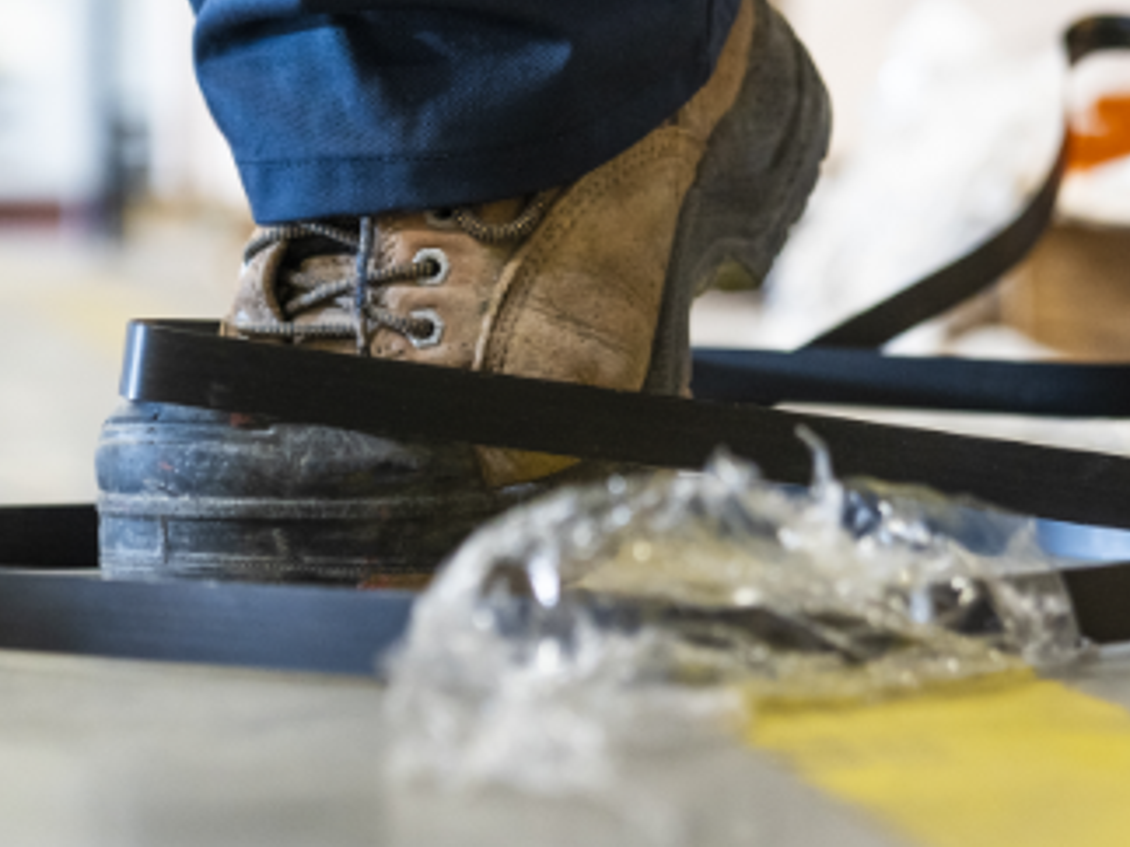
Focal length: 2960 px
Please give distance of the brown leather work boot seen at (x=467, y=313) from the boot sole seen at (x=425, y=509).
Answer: Roughly 6.6 centimetres
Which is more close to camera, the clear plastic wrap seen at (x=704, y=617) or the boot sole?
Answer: The clear plastic wrap
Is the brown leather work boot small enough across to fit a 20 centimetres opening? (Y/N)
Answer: Y
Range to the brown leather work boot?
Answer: Roughly 96.3 centimetres
